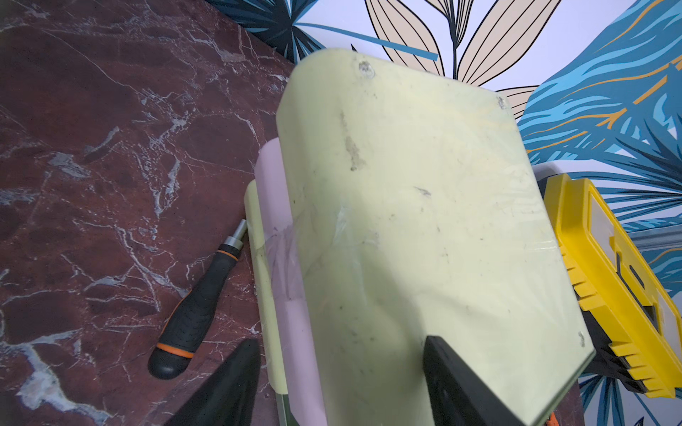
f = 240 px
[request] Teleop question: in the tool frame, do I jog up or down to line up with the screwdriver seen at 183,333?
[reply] down
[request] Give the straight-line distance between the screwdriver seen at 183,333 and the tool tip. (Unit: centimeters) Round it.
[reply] ~19cm
